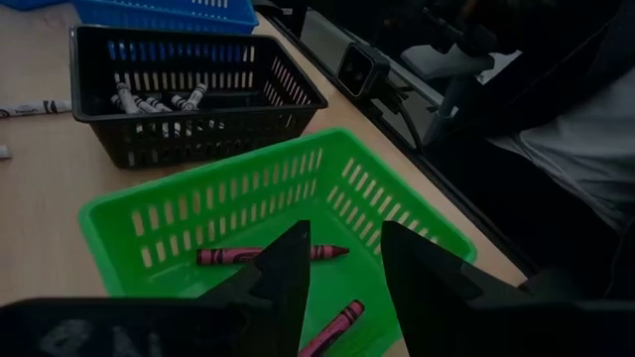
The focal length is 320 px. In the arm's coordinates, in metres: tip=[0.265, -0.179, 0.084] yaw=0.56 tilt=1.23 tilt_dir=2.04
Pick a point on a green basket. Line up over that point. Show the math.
Green basket: pixel (228, 203)
Spot straight below the gripper: (297, 346)
Gap right in the picture ≈ -0.049 m
Gap up in the picture ≈ 0.059 m
Picture right, in the arm's axes = (cos(yaw), sin(yaw)) = (cos(0.56), sin(0.56)) = (0.847, 0.531)
Picture up, in the arm's axes = (-sin(yaw), cos(yaw)) = (-0.531, 0.847)
Move = gap right × picture right + gap up × picture up = -0.049 × (0.847, 0.531) + 0.059 × (-0.531, 0.847) = (-0.073, 0.024) m
Target = tip + move = (0.265, -0.179) + (-0.073, 0.024) = (0.192, -0.155) m
Distance to move = √((-0.073)² + 0.024²) = 0.077 m
Already lined up (within 0.02 m)? 0.077 ≥ 0.02, so no
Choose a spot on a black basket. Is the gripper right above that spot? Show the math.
Black basket: pixel (261, 84)
Spot straight below the gripper: (297, 346)
Gap right in the picture ≈ -0.053 m
Gap up in the picture ≈ 0.226 m
Picture right, in the arm's axes = (cos(yaw), sin(yaw)) = (cos(0.56), sin(0.56)) = (0.847, 0.531)
Picture up, in the arm's axes = (-sin(yaw), cos(yaw)) = (-0.531, 0.847)
Move = gap right × picture right + gap up × picture up = -0.053 × (0.847, 0.531) + 0.226 × (-0.531, 0.847) = (-0.165, 0.163) m
Target = tip + move = (0.265, -0.179) + (-0.165, 0.163) = (0.100, -0.016) m
Distance to move = √((-0.165)² + 0.163²) = 0.232 m
Lined up (within 0.02 m)? 0.232 ≥ 0.02, so no
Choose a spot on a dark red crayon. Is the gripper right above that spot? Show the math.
Dark red crayon: pixel (351, 312)
Spot straight below the gripper: (297, 346)
Gap right in the picture ≈ 0.028 m
Gap up in the picture ≈ 0.017 m
Picture right, in the arm's axes = (cos(yaw), sin(yaw)) = (cos(0.56), sin(0.56)) = (0.847, 0.531)
Picture up, in the arm's axes = (-sin(yaw), cos(yaw)) = (-0.531, 0.847)
Move = gap right × picture right + gap up × picture up = 0.028 × (0.847, 0.531) + 0.017 × (-0.531, 0.847) = (0.015, 0.029) m
Target = tip + move = (0.265, -0.179) + (0.015, 0.029) = (0.280, -0.150) m
Distance to move = √(0.015² + 0.029²) = 0.033 m
Lined up (within 0.02 m)? 0.033 ≥ 0.02, so no
